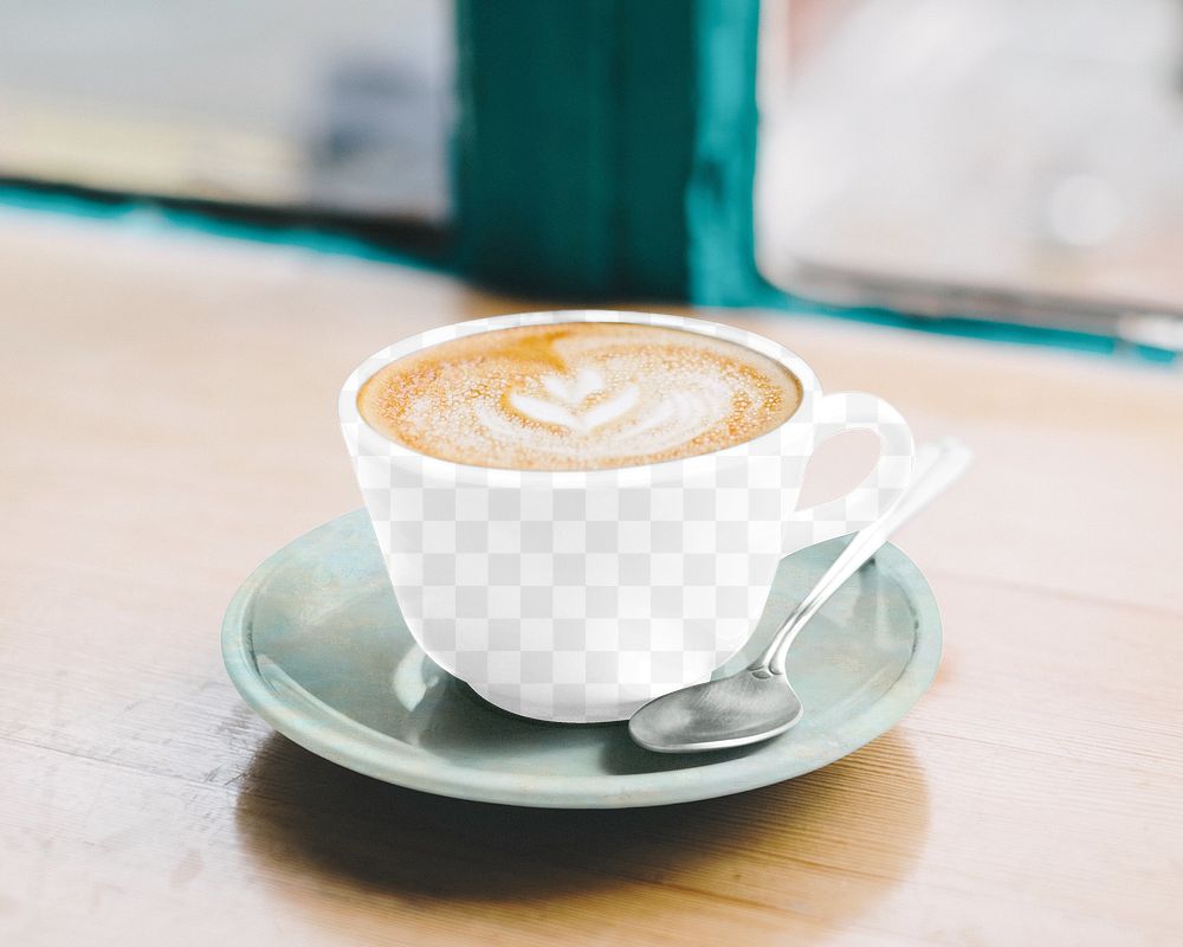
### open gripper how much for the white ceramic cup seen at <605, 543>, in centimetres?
10.8 centimetres

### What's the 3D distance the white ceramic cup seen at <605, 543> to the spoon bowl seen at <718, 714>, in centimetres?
4.4 centimetres

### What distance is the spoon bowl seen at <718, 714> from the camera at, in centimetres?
43.8 centimetres

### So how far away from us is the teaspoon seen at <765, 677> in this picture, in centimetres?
45.4 centimetres

